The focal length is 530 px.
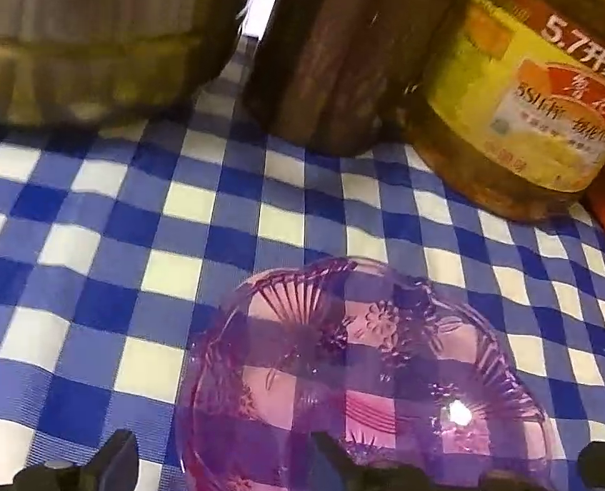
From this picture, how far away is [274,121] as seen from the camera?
0.381 metres

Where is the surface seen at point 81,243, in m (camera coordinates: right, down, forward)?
(-0.113, -0.003, 0.259)

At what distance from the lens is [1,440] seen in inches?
7.06

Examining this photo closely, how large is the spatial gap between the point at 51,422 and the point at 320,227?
0.196 metres

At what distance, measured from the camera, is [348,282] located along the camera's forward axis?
0.304 m

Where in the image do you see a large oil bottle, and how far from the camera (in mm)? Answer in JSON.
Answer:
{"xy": [560, 39], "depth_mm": 291}

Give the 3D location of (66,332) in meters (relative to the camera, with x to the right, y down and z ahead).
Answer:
(-0.107, 0.038, 0.223)

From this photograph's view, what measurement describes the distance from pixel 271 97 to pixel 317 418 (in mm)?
232

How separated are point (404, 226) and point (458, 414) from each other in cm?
13.6

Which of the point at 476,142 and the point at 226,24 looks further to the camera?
the point at 476,142

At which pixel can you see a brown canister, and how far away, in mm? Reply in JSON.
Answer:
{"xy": [338, 46], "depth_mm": 339}

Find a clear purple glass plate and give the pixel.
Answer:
(353, 375)

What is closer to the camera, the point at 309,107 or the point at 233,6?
the point at 233,6

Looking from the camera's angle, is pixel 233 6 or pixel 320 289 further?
pixel 233 6

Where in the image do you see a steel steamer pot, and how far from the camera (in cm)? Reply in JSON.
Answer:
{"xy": [53, 3], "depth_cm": 23.7}

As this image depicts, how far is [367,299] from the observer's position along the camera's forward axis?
30.0 cm

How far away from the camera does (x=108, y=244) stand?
0.265m

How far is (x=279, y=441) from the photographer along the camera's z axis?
0.744ft

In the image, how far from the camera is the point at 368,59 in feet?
1.138

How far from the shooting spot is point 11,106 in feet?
0.906

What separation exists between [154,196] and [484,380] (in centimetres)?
21.7
